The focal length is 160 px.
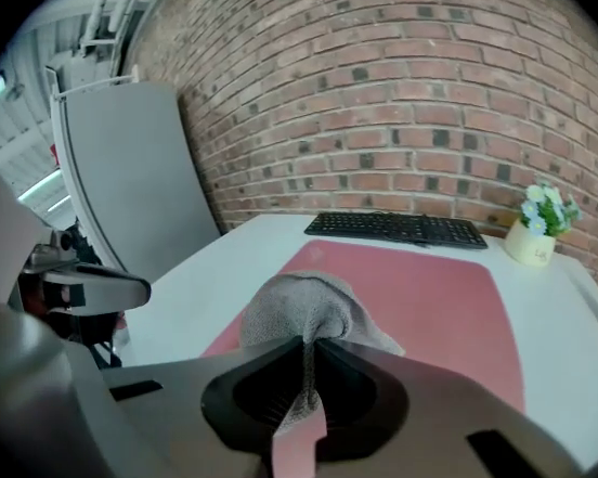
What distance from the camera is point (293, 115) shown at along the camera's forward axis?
1.467 ft

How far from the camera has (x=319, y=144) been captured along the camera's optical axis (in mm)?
457

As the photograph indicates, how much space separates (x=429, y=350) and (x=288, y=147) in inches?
23.74

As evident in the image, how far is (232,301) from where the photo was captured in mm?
270

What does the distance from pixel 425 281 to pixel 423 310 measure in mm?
63

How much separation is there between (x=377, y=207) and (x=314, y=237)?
21.8cm

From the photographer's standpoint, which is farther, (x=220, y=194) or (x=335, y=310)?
(x=220, y=194)

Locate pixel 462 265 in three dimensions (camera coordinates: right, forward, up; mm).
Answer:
(308, 222, -42)

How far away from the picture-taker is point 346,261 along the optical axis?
0.307m

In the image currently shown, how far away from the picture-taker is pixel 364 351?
0.239 ft

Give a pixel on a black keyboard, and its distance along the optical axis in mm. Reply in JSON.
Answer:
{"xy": [398, 228], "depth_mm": 344}

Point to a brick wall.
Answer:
(418,92)

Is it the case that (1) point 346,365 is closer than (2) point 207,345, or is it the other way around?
(1) point 346,365

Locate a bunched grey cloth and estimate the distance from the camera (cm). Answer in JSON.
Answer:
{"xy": [307, 304], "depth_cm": 10.8}

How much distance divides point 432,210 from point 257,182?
623 mm

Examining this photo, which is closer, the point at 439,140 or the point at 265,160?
the point at 439,140

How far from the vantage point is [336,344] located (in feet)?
0.283

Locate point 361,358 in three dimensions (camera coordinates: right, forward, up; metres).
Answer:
(0.030, 0.065, -0.059)

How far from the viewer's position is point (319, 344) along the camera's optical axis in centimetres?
8.8

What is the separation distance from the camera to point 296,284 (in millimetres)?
119

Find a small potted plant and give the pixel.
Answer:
[542,224]
